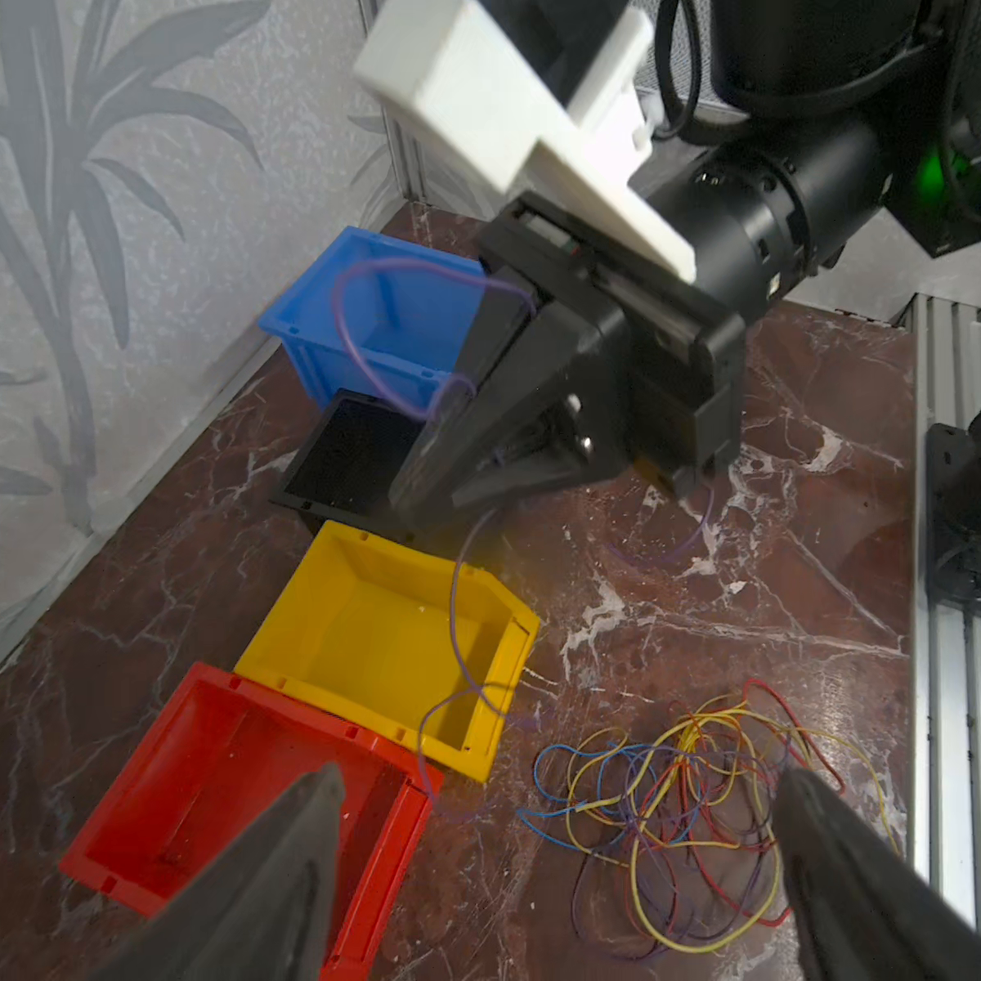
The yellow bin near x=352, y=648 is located 40.8 centimetres from the end effector's fingertips.
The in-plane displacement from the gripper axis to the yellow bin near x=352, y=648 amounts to 16.8 centimetres left and 23.2 centimetres down.
